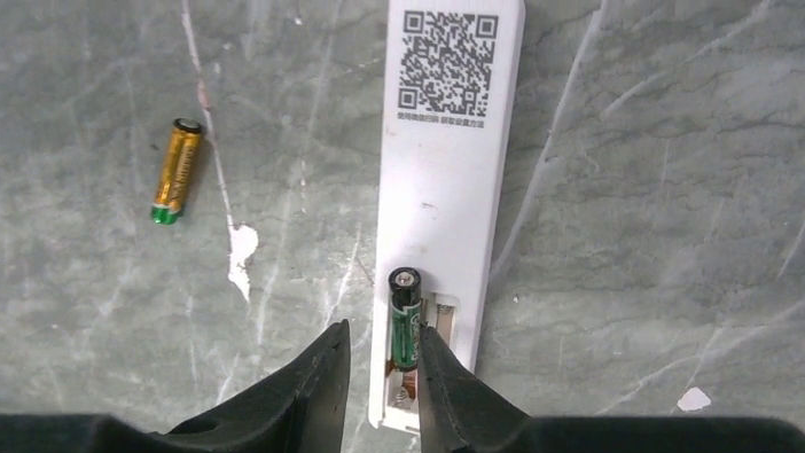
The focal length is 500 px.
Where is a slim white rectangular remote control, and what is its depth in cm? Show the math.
Pixel: (446, 172)
Edges: (378, 211), (496, 218)
Span in pixels = √((496 - 378)² + (218 - 211)²) = 118 px
True span ≈ 3.6 cm
Distance = focal length × true span / span in pixels = 500 × 3.6 / 118 = 15.3 cm
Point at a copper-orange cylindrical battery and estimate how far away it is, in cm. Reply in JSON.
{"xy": [177, 171], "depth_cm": 18.9}
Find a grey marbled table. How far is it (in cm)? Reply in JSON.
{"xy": [651, 229], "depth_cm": 15.3}
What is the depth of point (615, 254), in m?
0.16
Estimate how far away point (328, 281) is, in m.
0.20
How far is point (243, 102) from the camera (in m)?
0.18
